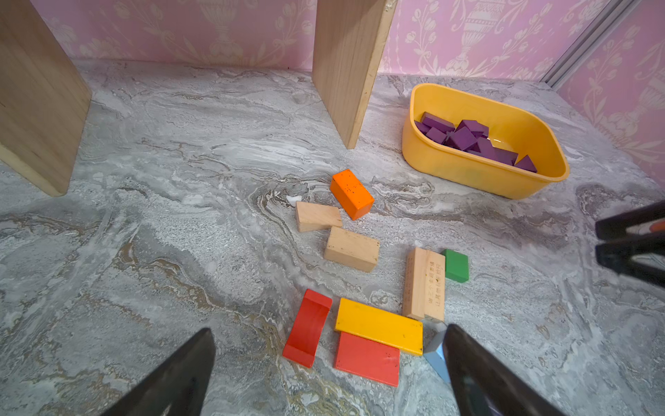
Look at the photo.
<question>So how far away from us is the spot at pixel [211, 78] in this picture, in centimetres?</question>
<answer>It's about 44.2 centimetres away.</answer>
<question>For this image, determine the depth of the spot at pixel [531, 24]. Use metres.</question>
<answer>Around 0.555 metres.</answer>
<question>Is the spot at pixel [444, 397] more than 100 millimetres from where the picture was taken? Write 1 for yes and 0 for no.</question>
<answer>1</answer>
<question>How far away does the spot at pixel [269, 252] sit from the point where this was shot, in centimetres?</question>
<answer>It's about 27.9 centimetres away.</answer>
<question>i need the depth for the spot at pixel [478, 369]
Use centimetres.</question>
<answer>7.3 centimetres, roughly.</answer>
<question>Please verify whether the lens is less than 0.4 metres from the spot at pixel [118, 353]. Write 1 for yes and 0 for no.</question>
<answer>1</answer>
